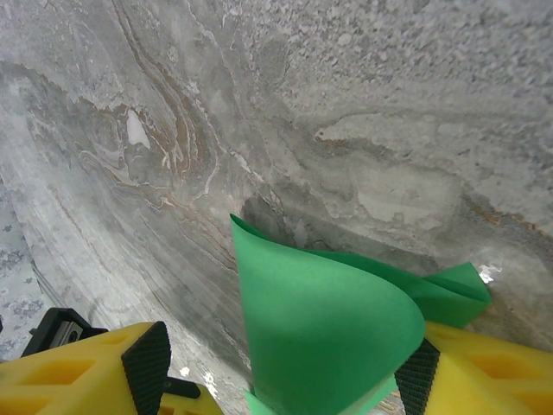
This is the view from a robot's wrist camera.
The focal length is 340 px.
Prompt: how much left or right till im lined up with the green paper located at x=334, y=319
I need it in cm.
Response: 1.7 centimeters to the right

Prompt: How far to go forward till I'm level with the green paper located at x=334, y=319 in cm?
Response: Around 1.2 centimeters

